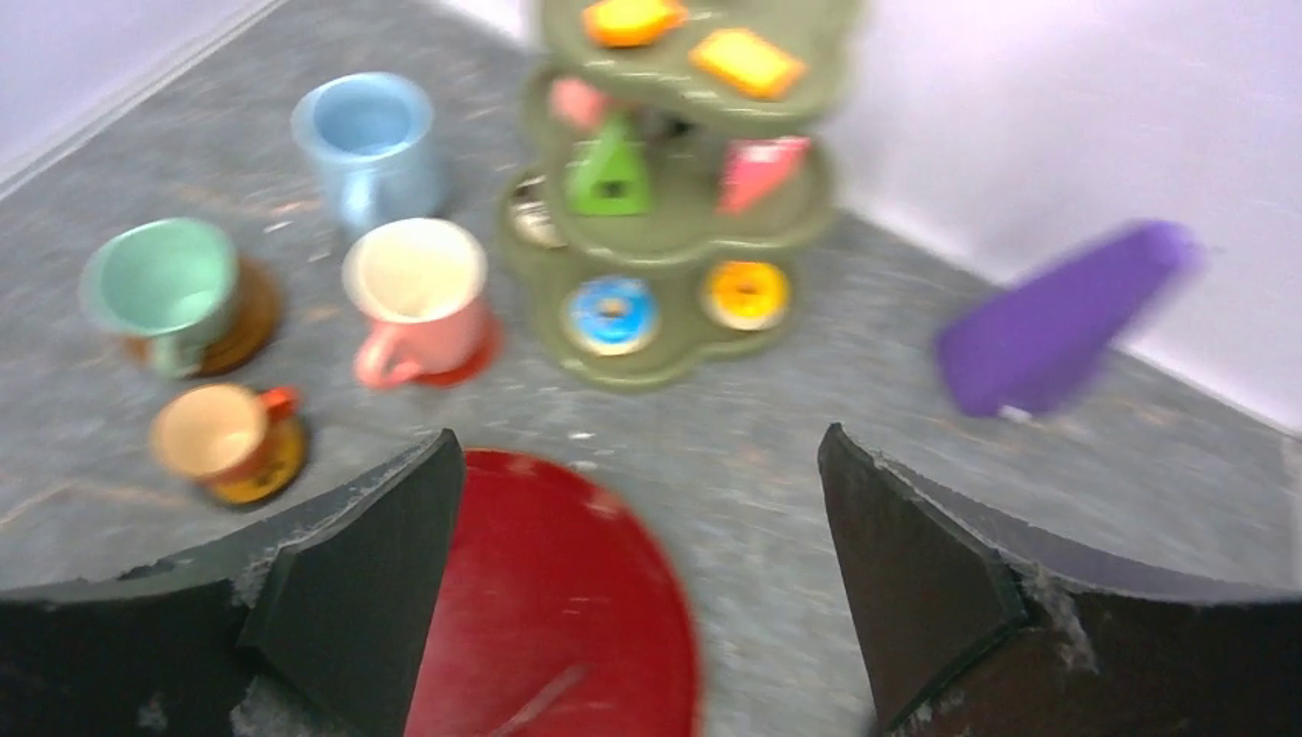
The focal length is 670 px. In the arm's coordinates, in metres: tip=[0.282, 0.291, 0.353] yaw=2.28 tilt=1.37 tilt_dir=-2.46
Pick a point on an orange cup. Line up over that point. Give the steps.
Orange cup: at (209, 433)
Spot straight below the gripper: (567, 627)
Error right in the image ≈ -0.233 m
Error up in the image ≈ 0.102 m
Image right, in the arm's axes = (cos(yaw), sin(yaw)) = (cos(2.28), sin(2.28)) = (-0.651, 0.759)
Image up, in the arm's axes = (-sin(yaw), cos(yaw)) = (-0.759, -0.651)
Move = error right * image right + error up * image up = -0.233 * (-0.651, 0.759) + 0.102 * (-0.759, -0.651) = (0.074, -0.243) m
Target = tip + move = (0.282, 0.291) + (0.074, -0.243) = (0.356, 0.048) m
Length of the move = sqrt(0.074^2 + (-0.243)^2) = 0.254 m
Lined up to begin with (within 0.02 m)? 0.254 >= 0.02, so no
